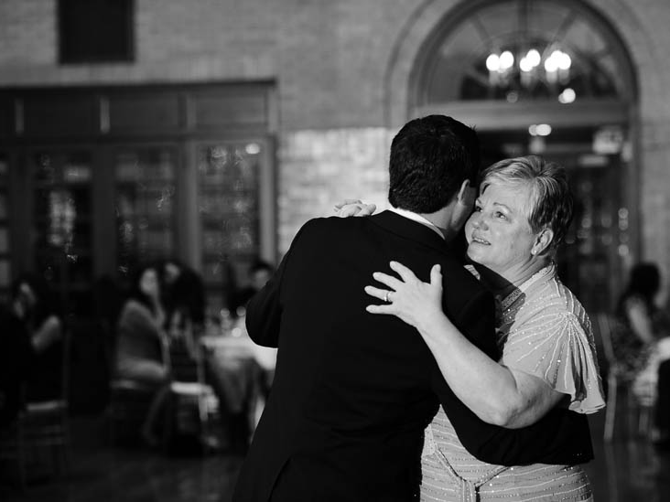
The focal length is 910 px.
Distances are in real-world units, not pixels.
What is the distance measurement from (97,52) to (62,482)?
5182 mm

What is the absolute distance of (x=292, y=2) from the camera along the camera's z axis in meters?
9.21

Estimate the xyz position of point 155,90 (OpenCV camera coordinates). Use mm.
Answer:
(-1885, -1679, 9564)

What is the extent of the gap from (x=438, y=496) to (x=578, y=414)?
0.35 m

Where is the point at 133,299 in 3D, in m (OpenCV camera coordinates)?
(-1.62, 0.39, 7.34)

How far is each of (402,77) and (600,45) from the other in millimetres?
2010

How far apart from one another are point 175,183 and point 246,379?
3243 mm

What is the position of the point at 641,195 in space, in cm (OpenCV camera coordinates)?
(303, -55, 894)

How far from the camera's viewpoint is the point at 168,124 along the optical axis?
9.55 metres

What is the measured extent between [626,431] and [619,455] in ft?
3.64

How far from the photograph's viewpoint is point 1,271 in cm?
975

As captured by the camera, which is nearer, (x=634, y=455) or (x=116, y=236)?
(x=634, y=455)

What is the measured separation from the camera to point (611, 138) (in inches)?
413

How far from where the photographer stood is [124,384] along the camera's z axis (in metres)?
7.46

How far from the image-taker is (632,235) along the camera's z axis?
29.7 feet

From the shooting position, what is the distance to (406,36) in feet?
29.9

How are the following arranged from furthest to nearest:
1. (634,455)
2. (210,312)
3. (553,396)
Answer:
(210,312)
(634,455)
(553,396)

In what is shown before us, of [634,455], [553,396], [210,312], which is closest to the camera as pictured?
[553,396]

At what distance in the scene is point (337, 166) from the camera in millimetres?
9071

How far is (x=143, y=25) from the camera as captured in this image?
31.0 feet

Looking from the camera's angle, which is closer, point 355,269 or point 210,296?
point 355,269

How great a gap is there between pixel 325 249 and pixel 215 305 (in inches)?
307

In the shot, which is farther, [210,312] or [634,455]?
[210,312]
